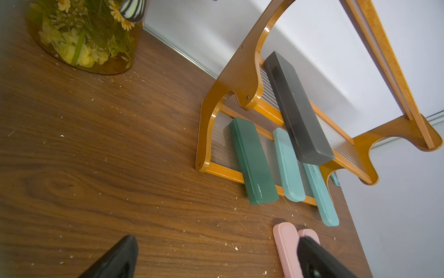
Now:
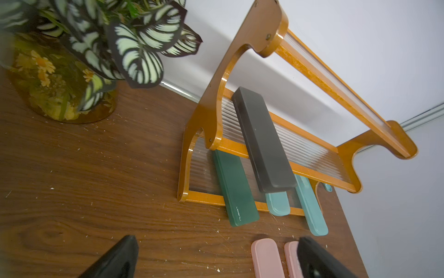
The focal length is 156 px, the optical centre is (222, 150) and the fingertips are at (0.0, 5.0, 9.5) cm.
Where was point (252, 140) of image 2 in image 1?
[289, 105]
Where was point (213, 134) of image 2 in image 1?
[252, 90]
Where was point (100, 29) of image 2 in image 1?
out of view
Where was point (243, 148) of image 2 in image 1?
[278, 113]
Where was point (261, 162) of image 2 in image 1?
[302, 126]
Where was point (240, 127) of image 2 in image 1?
[274, 92]
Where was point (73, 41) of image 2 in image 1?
out of view
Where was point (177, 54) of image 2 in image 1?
out of view
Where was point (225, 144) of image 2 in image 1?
[262, 105]
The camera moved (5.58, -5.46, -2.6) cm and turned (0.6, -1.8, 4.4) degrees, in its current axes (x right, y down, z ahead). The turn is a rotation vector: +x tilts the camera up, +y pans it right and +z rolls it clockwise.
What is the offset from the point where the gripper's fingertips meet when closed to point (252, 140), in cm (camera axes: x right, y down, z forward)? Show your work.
In image 1: (289, 105)
Lens distortion: small
Corrected for the turn = (289, 105) rotated by (-0.6, 1.8, -4.4) degrees = (291, 101)
Shift in x = 291 − 252 = 39 px
Pixels from centre = 291 − 222 = 69 px
Depth = (focal length × move right − pixels from centre × move ahead) ÷ shift = (156 × 5.58 − 69 × (-2.6)) ÷ 39 = (870.48 − (-179.4)) ÷ 39 = 1049.88 ÷ 39 = 26.9 cm
Right of the camera = (x − centre x) × depth ÷ focal length = (252 − 222) × 26.9 ÷ 156 = 5.2 cm
Down from the camera = (y − centre y) × depth ÷ focal length = (140 − 150) × 26.9 ÷ 156 = -1.7 cm
From the fingertips = (right, down, depth) − fingertips = (5.2, -1.7, 26.9) − (0.0, 5.0, 9.5) = (5.2, -6.7, 17.4) cm
Is that point where the fingertips would close? no
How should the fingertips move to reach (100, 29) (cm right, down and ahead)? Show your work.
In image 1: out of view, so can't triangulate
Depth ≈ 13.0 cm
Right of the camera ≈ -10.2 cm
Down from the camera ≈ -9.5 cm
From the fingertips = (right, down, depth) − fingertips = (-10.2, -9.5, 13.0) − (0.0, 5.0, 9.5) = (-10.2, -14.5, 3.5) cm
Is that point where the fingertips would close? no
